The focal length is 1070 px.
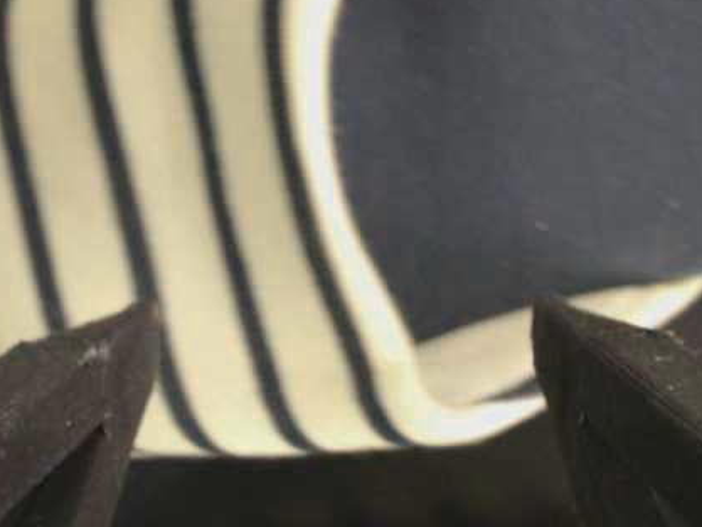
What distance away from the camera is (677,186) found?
217 millimetres

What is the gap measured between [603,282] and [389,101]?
2.28 inches

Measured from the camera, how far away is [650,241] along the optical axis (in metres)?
0.219

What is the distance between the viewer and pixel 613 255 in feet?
0.723

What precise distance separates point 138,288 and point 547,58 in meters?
0.093

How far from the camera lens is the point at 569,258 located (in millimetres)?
221

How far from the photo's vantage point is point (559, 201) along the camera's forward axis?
0.718 ft

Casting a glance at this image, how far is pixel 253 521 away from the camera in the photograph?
268mm

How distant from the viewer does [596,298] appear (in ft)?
0.729

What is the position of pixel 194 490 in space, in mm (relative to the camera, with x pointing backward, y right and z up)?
(-270, -39, -57)

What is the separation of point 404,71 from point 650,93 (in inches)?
1.95

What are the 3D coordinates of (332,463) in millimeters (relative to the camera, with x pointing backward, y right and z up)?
(-263, -5, -49)

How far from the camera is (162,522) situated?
0.273 m

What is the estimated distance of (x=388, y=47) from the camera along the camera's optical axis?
21.8cm

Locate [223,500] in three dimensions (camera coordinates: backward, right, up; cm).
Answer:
(-26.9, -3.2, -6.0)

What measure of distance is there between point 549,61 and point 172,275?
86mm

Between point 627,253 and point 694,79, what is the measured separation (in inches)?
1.46
